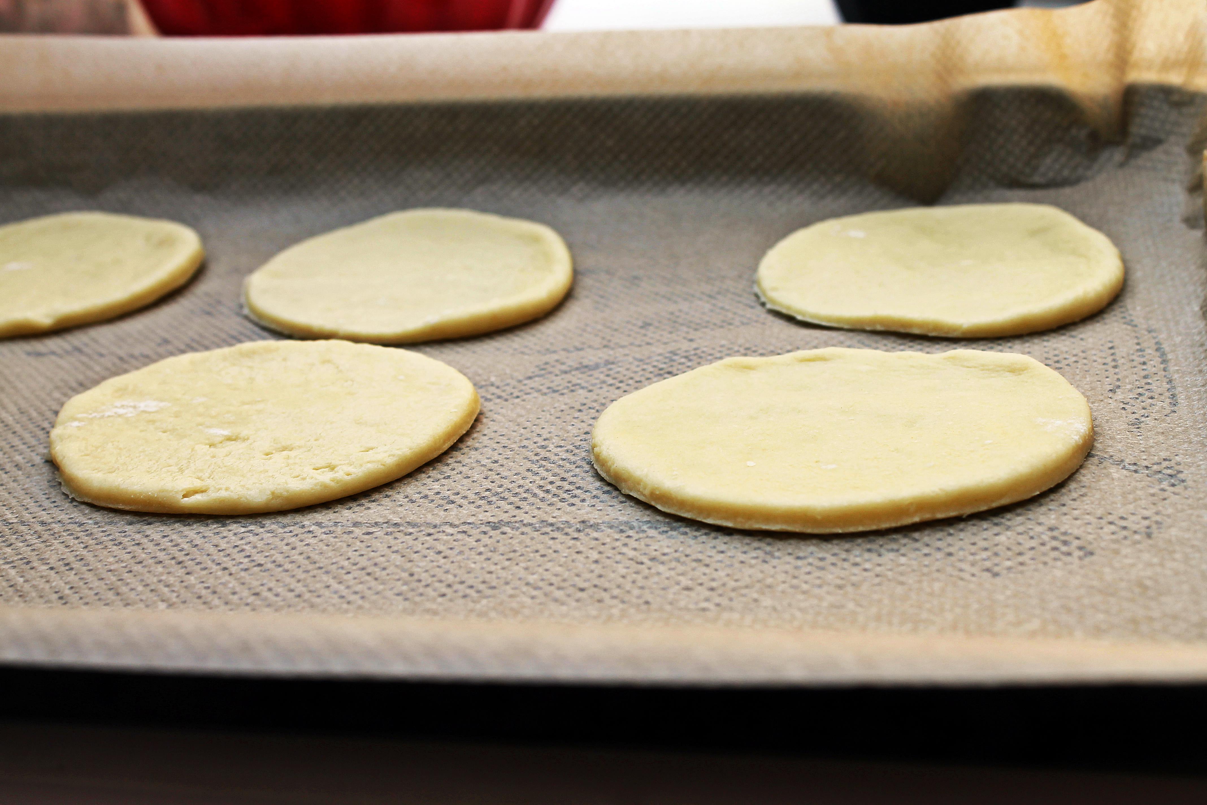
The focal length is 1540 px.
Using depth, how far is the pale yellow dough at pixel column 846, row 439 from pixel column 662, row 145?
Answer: around 147 millimetres
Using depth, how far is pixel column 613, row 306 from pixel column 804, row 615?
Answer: around 129 millimetres
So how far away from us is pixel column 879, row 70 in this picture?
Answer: around 405 millimetres
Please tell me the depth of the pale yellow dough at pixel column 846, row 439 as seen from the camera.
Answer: around 293 millimetres
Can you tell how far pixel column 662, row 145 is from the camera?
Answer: around 416 millimetres
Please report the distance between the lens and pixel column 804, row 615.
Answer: around 258 millimetres
